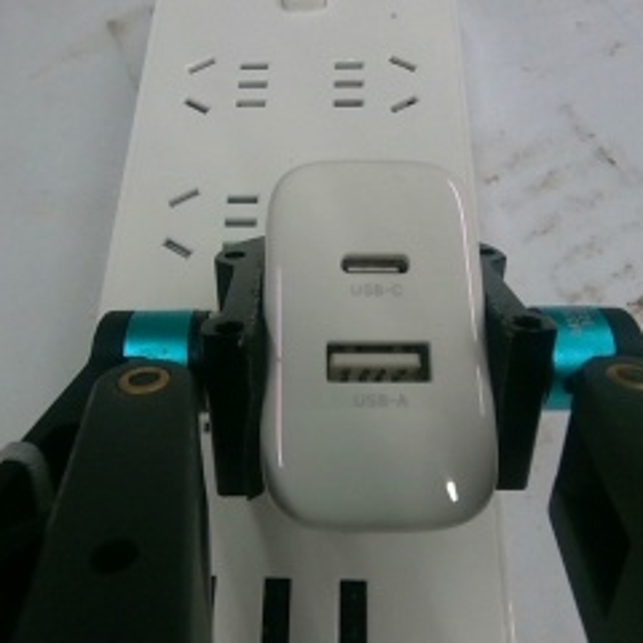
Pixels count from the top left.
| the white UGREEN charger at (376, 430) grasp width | 3.2 centimetres |
